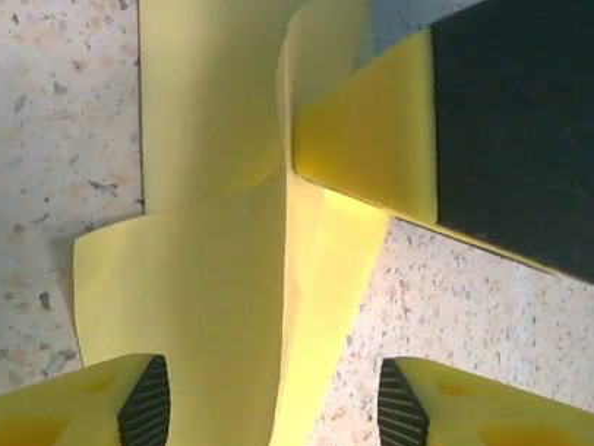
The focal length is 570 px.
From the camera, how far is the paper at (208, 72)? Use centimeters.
~14.2 cm
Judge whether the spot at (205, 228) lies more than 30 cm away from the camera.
no
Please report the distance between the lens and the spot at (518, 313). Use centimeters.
~26.2 cm
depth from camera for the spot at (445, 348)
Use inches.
~8.5 in
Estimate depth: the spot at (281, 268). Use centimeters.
~14.5 cm
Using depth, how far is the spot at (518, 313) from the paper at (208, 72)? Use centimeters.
~18.7 cm
